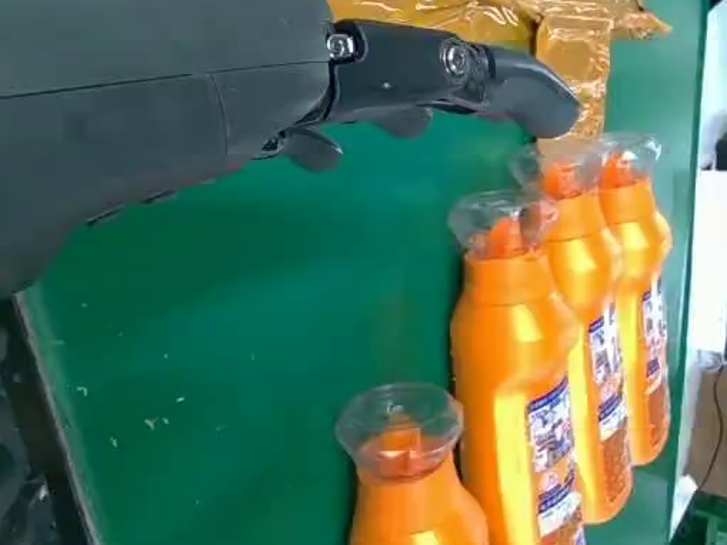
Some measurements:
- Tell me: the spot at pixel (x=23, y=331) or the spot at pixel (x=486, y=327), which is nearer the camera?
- Between the spot at pixel (x=23, y=331) and the spot at pixel (x=486, y=327), the one that comes first in depth is the spot at pixel (x=23, y=331).
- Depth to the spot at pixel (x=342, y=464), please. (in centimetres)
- The photo places the spot at pixel (x=342, y=464) at a depth of 32.5 centimeters.
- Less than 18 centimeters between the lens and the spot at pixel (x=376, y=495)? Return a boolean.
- False
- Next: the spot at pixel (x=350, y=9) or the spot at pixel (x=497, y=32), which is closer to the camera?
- Of the spot at pixel (x=497, y=32) and the spot at pixel (x=350, y=9), the one nearer the lens is the spot at pixel (x=350, y=9).
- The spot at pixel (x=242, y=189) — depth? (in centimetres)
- The spot at pixel (x=242, y=189) sits 25.9 centimeters from the camera.
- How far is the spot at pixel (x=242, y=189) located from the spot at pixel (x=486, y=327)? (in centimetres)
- The real-world distance between the spot at pixel (x=242, y=189) and the spot at pixel (x=486, y=327) is approximately 17.6 centimeters.
